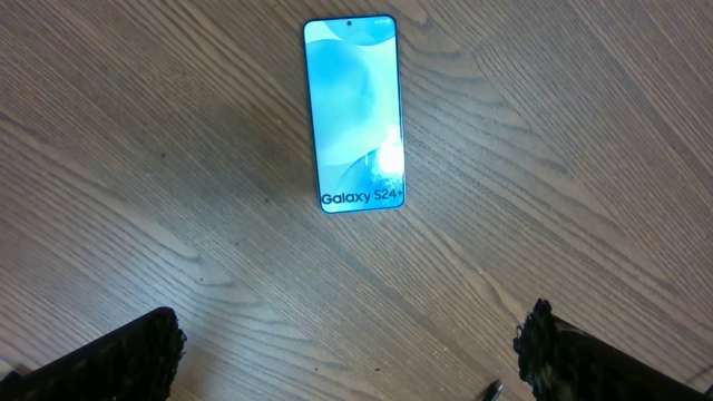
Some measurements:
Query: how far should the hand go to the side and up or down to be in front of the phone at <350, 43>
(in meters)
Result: Left by 0.006 m, then up by 0.058 m.
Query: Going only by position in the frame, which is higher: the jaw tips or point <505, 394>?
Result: The jaw tips.
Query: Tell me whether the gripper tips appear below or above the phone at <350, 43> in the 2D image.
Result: Below.
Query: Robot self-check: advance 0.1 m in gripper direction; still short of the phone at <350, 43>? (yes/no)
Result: Yes.
